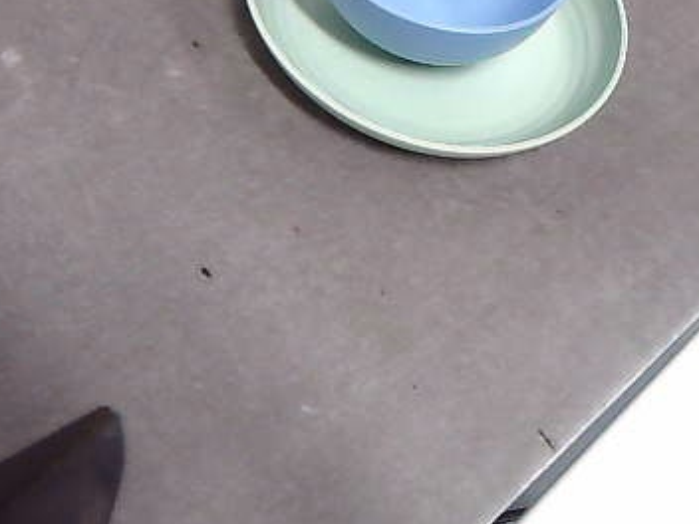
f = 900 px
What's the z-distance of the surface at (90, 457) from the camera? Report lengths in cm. 11.9 cm.
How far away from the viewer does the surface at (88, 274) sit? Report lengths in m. The surface at (88, 274) sits about 0.379 m away.
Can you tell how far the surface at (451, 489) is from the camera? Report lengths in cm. I'd estimate 36.1 cm.
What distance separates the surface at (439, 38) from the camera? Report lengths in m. That's 0.404 m.
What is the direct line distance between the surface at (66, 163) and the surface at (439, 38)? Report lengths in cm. That's roughly 17.0 cm.
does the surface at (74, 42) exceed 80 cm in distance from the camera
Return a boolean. false
